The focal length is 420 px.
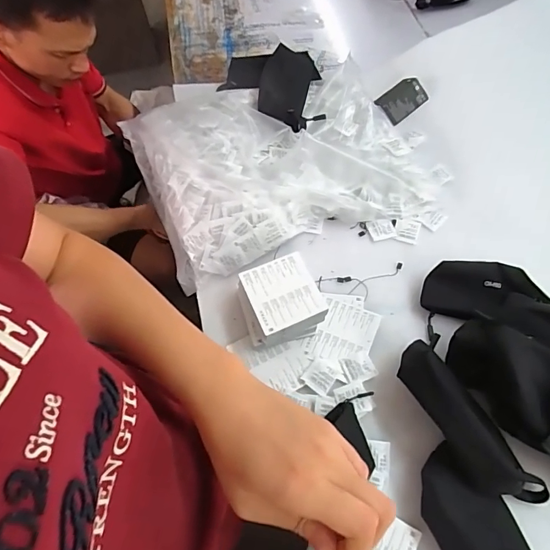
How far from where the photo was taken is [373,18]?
1143mm

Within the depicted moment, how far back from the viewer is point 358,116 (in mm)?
761

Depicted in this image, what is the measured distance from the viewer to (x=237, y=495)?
25.1cm

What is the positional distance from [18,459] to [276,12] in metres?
1.104

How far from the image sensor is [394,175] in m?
0.688

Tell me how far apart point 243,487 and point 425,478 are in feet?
0.992

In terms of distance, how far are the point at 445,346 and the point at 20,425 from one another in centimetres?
50.9

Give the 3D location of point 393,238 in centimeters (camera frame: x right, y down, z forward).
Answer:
(19.5, -6.0, 66.3)

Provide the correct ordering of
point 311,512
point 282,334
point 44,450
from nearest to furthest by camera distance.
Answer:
1. point 44,450
2. point 311,512
3. point 282,334

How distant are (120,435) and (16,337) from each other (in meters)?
0.083

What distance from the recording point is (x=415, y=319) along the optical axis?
59.2cm

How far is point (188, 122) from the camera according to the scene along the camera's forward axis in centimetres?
71.9

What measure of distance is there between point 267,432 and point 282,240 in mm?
407

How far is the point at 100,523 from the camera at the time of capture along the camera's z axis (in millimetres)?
227

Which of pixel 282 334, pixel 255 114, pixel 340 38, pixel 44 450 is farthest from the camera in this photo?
pixel 340 38

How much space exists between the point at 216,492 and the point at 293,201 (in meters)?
0.440

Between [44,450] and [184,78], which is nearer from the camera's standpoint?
[44,450]

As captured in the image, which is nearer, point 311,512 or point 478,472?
point 311,512

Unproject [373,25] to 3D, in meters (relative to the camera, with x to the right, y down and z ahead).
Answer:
(0.290, -0.729, 1.153)

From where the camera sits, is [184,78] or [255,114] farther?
[184,78]

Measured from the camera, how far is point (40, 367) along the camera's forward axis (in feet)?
0.626

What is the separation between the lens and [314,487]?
23.2 centimetres

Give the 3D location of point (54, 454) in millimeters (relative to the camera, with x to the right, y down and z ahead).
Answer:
(-91, 74, 186)
